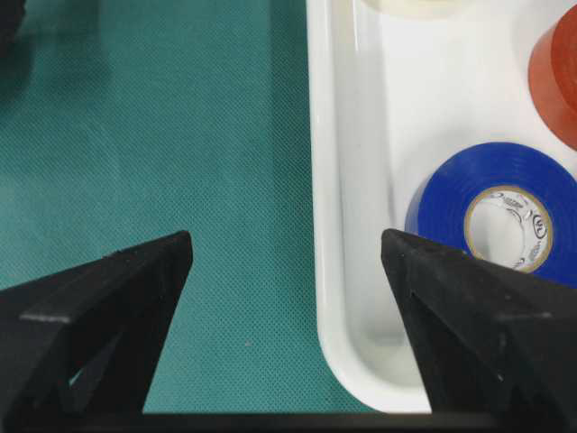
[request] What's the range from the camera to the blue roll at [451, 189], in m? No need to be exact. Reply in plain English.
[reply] About 0.23 meters.
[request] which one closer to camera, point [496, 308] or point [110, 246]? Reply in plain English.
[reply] Point [496, 308] sits closer.
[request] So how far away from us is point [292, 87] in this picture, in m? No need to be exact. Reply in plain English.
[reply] About 0.26 meters from the camera.
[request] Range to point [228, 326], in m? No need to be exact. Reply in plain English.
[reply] 0.24 meters.
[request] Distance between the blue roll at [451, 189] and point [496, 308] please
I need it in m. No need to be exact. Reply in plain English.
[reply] Estimated: 0.15 meters.
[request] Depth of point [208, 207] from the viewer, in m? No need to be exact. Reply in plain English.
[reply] I'd estimate 0.25 meters.
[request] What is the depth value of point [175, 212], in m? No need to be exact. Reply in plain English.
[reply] Around 0.24 meters.
